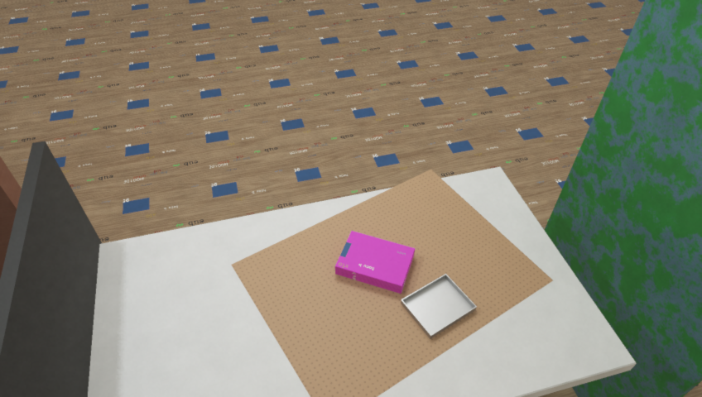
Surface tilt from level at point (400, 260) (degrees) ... 0 degrees
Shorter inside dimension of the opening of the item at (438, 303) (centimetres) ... 8 cm
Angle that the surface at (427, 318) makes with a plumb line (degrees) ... 90 degrees
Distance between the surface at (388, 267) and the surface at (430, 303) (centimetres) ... 10 cm
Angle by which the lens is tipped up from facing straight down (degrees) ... 43 degrees
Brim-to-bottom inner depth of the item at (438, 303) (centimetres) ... 1 cm
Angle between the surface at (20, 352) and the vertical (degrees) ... 0 degrees
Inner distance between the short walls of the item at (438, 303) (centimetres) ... 10 cm
